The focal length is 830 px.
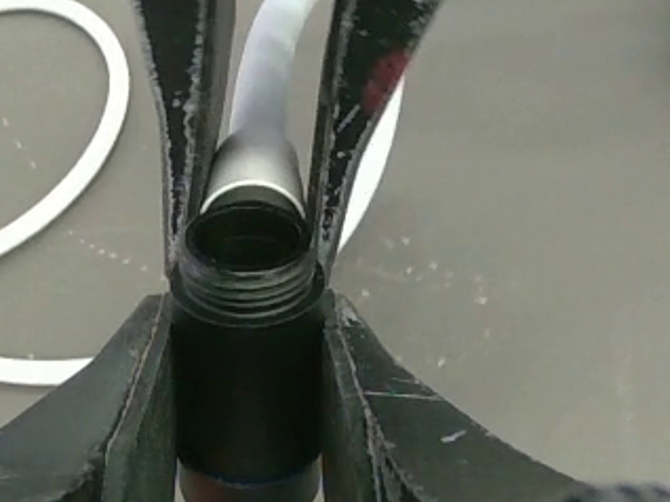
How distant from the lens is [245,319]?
11.6cm

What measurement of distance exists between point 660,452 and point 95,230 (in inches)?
13.44

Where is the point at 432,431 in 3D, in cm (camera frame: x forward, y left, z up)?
(9.0, -1.0, -1.9)

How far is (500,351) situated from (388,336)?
0.192 ft

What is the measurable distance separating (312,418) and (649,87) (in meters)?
0.440

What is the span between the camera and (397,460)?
80mm

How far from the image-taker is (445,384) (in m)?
0.441

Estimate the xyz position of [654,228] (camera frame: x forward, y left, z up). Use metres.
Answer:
(0.464, -0.171, 0.012)

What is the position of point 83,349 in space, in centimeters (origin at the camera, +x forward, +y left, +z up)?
(47.8, 14.9, -5.8)

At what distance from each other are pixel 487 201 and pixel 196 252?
1.258ft

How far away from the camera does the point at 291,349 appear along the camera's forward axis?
0.396 ft

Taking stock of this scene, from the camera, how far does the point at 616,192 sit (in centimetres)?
47.7

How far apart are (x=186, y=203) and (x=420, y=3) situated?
5.7cm

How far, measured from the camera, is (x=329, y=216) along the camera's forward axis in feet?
0.522

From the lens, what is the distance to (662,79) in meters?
0.508

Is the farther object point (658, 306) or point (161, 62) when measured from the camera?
point (658, 306)

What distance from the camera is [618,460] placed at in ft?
1.350

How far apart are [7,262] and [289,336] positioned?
445 mm

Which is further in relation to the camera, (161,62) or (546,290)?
(546,290)

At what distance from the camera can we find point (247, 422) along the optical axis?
0.123 m

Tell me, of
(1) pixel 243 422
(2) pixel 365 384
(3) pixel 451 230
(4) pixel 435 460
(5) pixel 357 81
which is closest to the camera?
(4) pixel 435 460

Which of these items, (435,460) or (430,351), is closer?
(435,460)

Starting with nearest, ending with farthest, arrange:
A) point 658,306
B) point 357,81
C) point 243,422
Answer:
point 243,422 → point 357,81 → point 658,306
